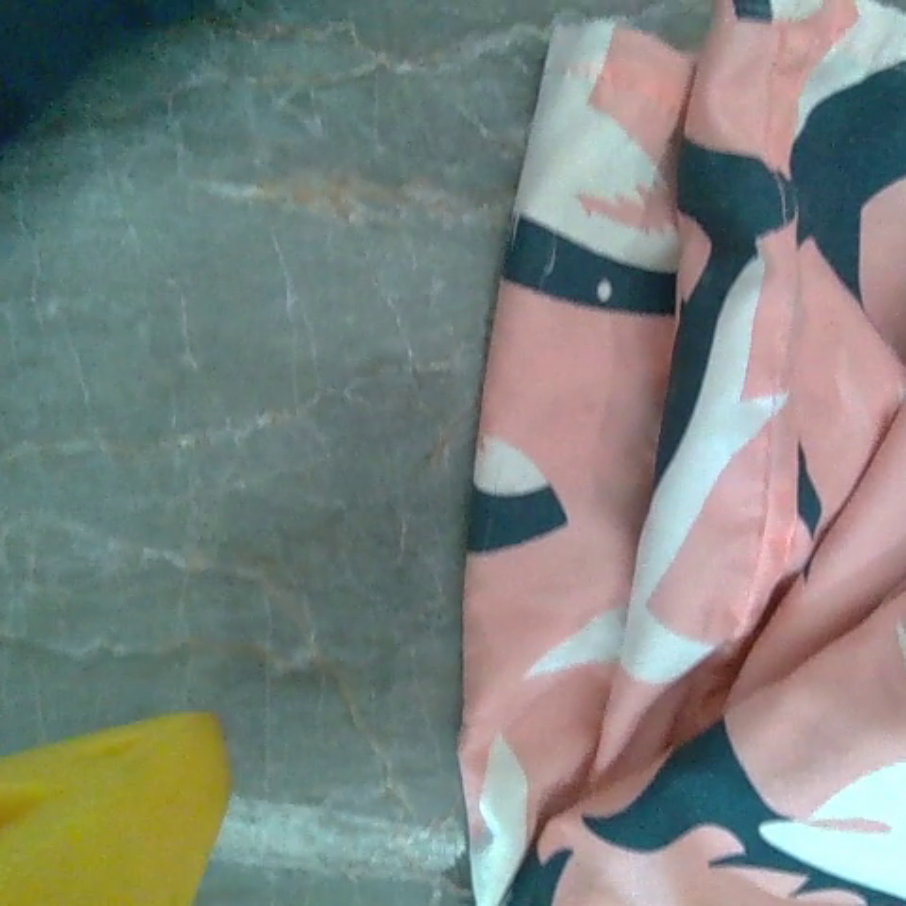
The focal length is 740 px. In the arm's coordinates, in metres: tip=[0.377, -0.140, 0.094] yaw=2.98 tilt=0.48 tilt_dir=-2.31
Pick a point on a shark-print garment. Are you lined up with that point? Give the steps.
Shark-print garment: pixel (823, 438)
Where the gripper would land: (478, 594)
Error right in the image ≈ 0.078 m
Error up in the image ≈ 0.033 m
Image right, in the arm's axes = (cos(yaw), sin(yaw)) = (cos(2.98), sin(2.98)) = (-0.987, 0.161)
Image up, in the arm's axes = (-sin(yaw), cos(yaw)) = (-0.161, -0.987)
Move = error right · image right + error up · image up = 0.078 · (-0.987, 0.161) + 0.033 · (-0.161, -0.987) = (-0.082, -0.020) m
Target = tip + move = (0.377, -0.140) + (-0.082, -0.020) = (0.295, -0.160) m
Distance to move = √((-0.082)² + (-0.020)²) = 0.084 m
Lined up (within 0.02 m)? 0.084 ≥ 0.02, so no
